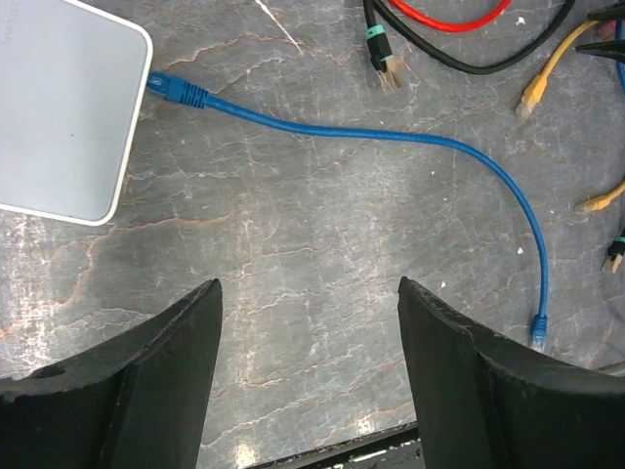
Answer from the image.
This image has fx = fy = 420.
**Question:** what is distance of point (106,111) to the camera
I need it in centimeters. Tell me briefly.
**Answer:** Approximately 21.1 centimetres.

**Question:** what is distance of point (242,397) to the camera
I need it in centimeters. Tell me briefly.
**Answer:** Approximately 29.5 centimetres.

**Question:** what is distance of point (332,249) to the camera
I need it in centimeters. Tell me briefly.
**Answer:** Approximately 30.8 centimetres.

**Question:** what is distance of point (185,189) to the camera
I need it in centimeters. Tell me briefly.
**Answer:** Approximately 25.5 centimetres.

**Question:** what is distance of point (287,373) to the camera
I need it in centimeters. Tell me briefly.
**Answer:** Approximately 30.7 centimetres.

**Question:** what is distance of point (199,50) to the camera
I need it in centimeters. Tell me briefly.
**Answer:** Approximately 24.6 centimetres.

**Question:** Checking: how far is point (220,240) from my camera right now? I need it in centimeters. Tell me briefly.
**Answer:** Roughly 27.0 centimetres from the viewpoint.

